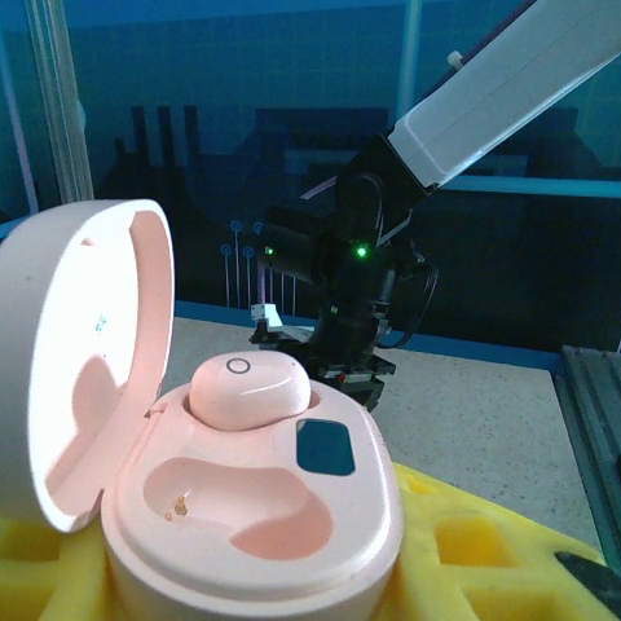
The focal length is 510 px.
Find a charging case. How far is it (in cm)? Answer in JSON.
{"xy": [271, 520], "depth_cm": 6.5}
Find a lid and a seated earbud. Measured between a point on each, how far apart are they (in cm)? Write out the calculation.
Lid: pixel (70, 329), depth ~ 7.4 cm
Seated earbud: pixel (242, 391), depth ~ 8.1 cm
Difference in the image plane ~ 2.7 cm
Depth difference = 8.1 - 7.4 = 0.7 cm
Distance = sqrt(difference in the image plane**2 + depth difference**2) = sqrt(2.7**2 + 0.7**2) = 2.8 cm
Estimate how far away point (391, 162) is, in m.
0.364
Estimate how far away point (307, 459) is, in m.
0.071
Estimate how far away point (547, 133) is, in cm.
56.5
